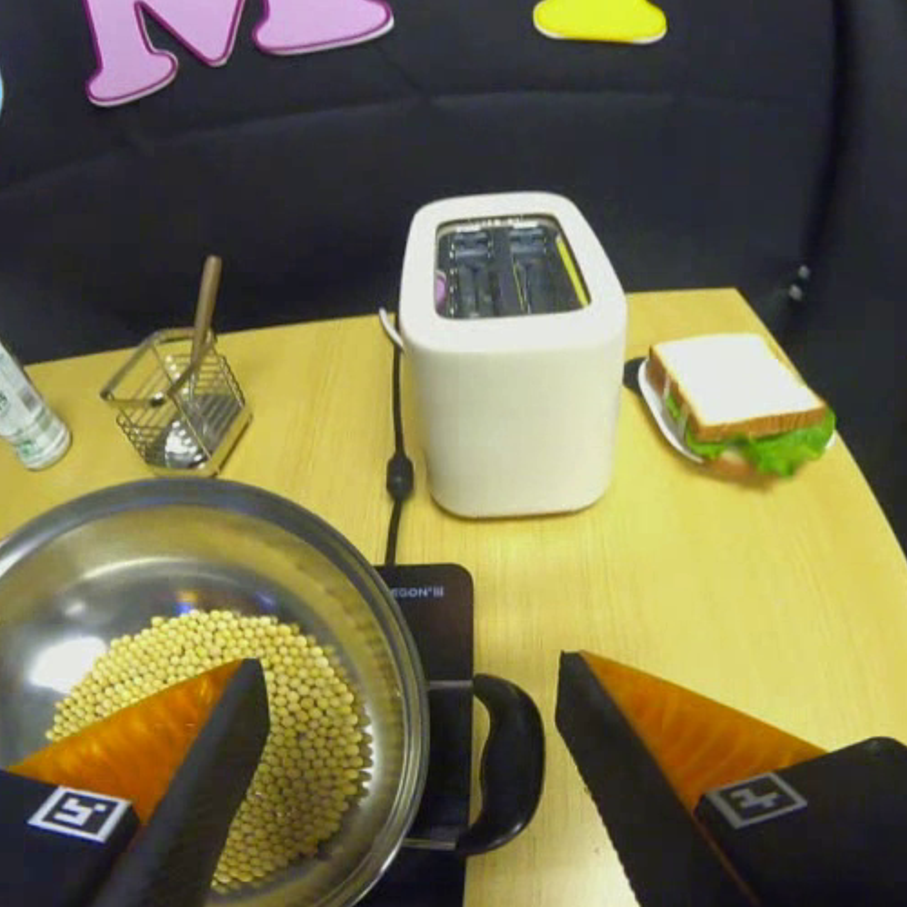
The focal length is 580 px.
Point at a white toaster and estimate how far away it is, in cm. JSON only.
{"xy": [508, 358], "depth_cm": 27.4}
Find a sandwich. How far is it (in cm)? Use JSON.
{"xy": [739, 403], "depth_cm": 34.5}
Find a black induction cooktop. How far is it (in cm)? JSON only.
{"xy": [429, 603], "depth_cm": 28.8}
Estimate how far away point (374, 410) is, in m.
0.469
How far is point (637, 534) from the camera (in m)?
0.334
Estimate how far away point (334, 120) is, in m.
0.559
